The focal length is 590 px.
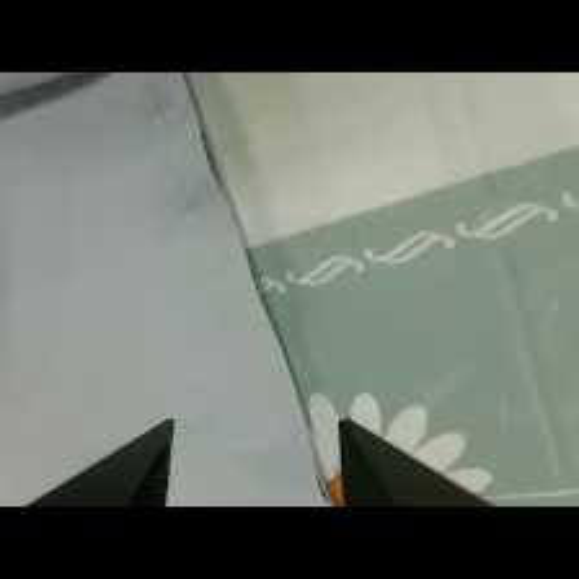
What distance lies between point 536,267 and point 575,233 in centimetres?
1.7

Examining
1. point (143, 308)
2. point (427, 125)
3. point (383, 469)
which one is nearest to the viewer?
point (383, 469)

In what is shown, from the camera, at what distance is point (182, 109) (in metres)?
0.248

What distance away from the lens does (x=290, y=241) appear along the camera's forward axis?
249 mm

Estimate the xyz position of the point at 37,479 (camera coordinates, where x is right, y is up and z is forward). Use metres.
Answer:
(-0.137, -0.101, 0.380)

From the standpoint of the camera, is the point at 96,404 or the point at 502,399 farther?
the point at 96,404

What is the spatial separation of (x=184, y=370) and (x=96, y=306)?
5.7 centimetres

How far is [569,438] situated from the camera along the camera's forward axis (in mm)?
230

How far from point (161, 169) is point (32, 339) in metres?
0.134

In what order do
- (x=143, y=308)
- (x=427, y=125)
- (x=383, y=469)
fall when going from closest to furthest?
(x=383, y=469), (x=427, y=125), (x=143, y=308)

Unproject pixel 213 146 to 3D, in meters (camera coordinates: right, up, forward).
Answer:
(-0.016, 0.074, 0.248)

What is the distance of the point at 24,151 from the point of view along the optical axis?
290 millimetres

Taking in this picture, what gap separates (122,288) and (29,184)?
2.76 inches

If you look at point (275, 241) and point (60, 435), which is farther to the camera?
point (60, 435)

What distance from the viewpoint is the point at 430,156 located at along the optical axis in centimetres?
21.6

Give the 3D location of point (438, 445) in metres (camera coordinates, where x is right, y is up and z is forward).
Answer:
(0.079, -0.053, 0.252)

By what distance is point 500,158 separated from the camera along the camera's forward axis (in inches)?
8.15

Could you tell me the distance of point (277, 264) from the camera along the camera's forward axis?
10.05 inches

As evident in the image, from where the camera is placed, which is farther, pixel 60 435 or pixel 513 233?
pixel 60 435

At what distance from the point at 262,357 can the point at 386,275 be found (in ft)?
0.233

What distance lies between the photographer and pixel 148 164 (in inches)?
10.39

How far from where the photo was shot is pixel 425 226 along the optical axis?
0.737 feet

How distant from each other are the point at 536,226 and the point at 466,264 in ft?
0.088
